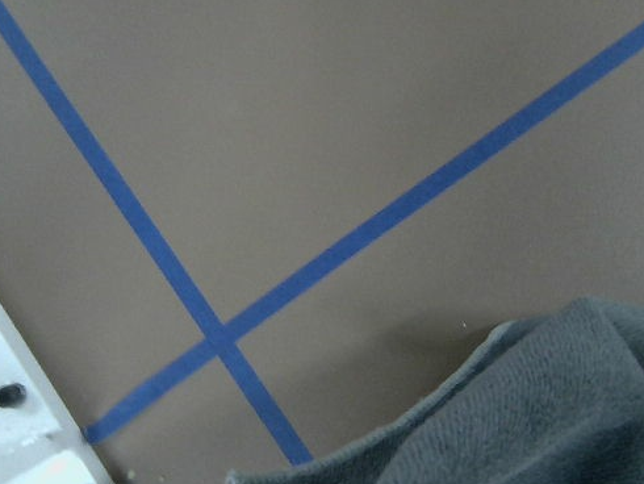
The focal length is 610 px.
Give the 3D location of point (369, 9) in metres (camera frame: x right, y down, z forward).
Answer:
(0.023, -0.109, 0.287)

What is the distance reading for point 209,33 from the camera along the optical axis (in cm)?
29.1

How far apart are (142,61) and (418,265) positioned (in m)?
0.163

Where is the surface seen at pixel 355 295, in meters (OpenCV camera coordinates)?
(0.015, 0.024, 0.274)

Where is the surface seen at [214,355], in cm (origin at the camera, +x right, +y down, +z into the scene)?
(-4.9, 5.2, 27.5)

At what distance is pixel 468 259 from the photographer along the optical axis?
27.0cm

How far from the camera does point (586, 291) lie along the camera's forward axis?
26.4 cm

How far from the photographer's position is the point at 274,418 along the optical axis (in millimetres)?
271

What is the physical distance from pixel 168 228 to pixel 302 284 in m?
0.068

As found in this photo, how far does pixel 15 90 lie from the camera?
0.296 metres

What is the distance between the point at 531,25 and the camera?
27.9 centimetres

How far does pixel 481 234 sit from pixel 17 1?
253mm

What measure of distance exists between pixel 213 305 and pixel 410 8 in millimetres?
166

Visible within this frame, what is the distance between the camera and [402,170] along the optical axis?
277mm

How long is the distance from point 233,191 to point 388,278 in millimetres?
82

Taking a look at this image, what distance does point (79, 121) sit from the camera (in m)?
0.292

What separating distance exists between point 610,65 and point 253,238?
17.9 cm

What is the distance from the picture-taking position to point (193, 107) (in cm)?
28.8
